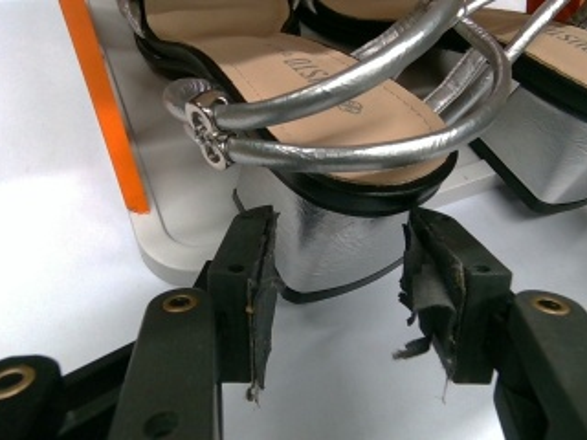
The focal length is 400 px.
camera range to the spot at pixel (147, 68) (inches) = 7.6
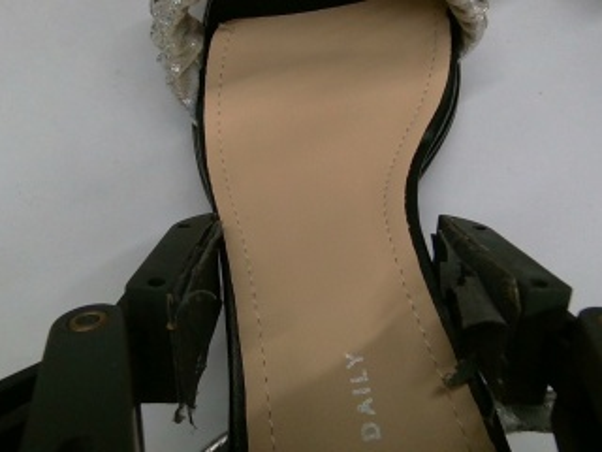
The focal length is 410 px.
camera range to the spot at pixel (591, 253) (inches) = 5.2
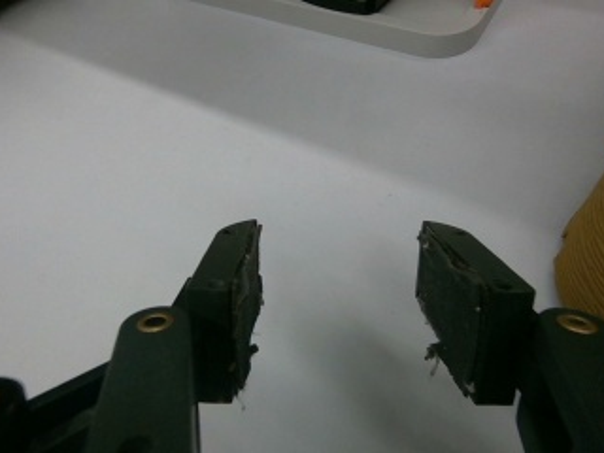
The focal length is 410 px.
camera range to the spot at pixel (584, 250) (inches) = 4.4
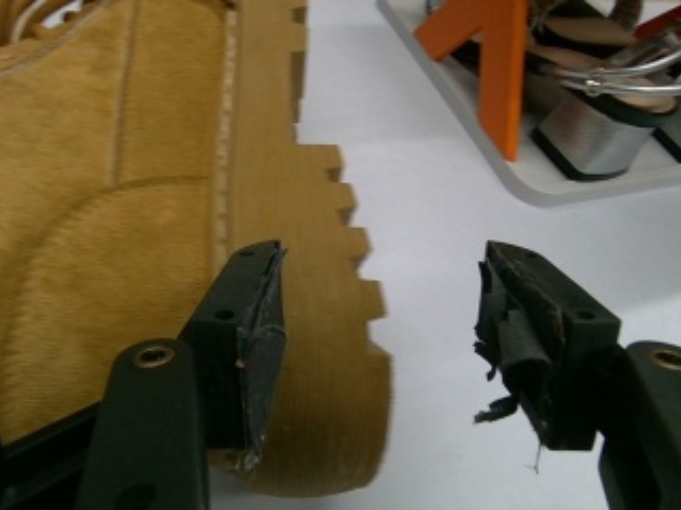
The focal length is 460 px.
camera range to the spot at pixel (496, 66) (inches) = 11.0
